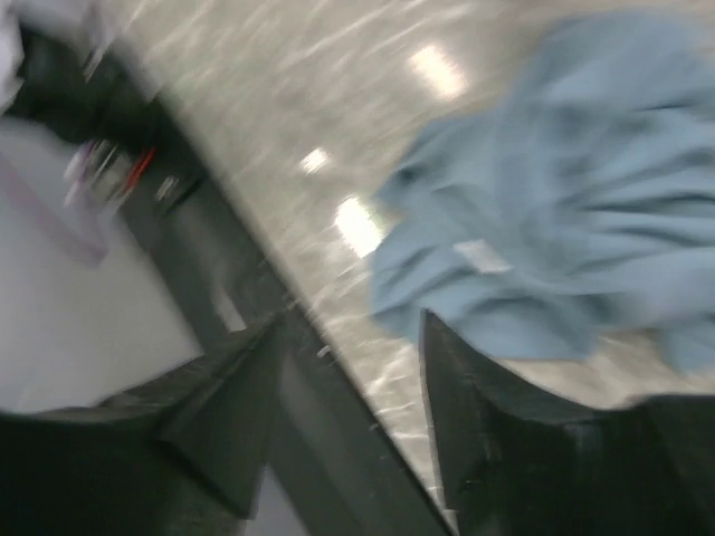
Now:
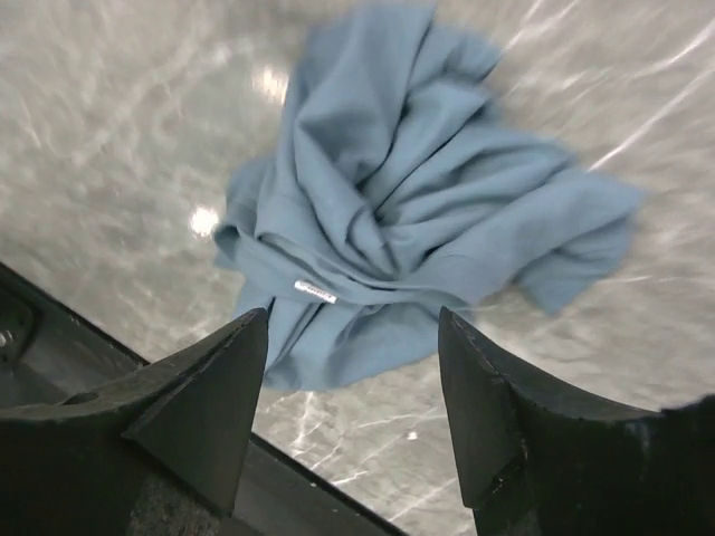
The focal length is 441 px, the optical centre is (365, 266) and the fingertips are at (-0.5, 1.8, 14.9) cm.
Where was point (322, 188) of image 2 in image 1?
[531, 167]
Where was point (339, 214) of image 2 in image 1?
[540, 197]
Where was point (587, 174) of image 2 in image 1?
out of view
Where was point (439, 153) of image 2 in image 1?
[647, 178]
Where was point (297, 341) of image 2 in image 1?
[425, 294]
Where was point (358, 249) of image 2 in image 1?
[536, 235]
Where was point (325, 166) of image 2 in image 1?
[544, 149]
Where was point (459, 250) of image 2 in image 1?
[624, 274]
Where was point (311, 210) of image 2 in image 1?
[508, 183]
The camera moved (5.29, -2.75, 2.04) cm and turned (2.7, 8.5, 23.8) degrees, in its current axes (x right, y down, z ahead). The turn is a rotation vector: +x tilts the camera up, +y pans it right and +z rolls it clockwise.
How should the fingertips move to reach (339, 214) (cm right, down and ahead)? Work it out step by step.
Match in image 1: (540, 197)
Lens distortion: small
With the camera's turn undone = (540, 197) rotated by (-2.7, -8.5, -23.8) degrees = (433, 172)
Shift in x = 433 - 339 = 94 px
Pixels from centre = 433 - 365 = 68 px
Depth = (focal length * move right - pixels from centre * move ahead) / shift = (441 * 5.29 - 68 * 2.04) / 94 = (2332.89 - 138.72) / 94 = 2194.17 / 94 = 23.3 cm
Right of the camera = (x - centre x) * depth / focal length = (339 - 365) * 23.3 / 441 = -1.4 cm
Down from the camera = (y - centre y) * depth / focal length = (214 - 266) * 23.3 / 441 = -2.7 cm
From the fingertips = (right, down, depth) - fingertips = (-1.4, -2.7, 23.3) - (-0.5, 1.8, 14.9) = (-0.9, -4.5, 8.4) cm
Would closing now pinch that exact spot? no
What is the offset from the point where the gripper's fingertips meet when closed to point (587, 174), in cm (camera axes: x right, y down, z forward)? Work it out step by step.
Match in image 1: out of view, so can't triangulate
Estimated depth ~ 25.3 cm
Right of the camera = (x - centre x) * depth / focal length = (587 - 365) * 25.3 / 441 = 12.7 cm
Down from the camera = (y - centre y) * depth / focal length = (174 - 266) * 25.3 / 441 = -5.3 cm
From the fingertips = (right, down, depth) - fingertips = (12.7, -5.3, 25.3) - (-0.5, 1.8, 14.9) = (13.2, -7.1, 10.4) cm
Would closing now pinch that exact spot? no
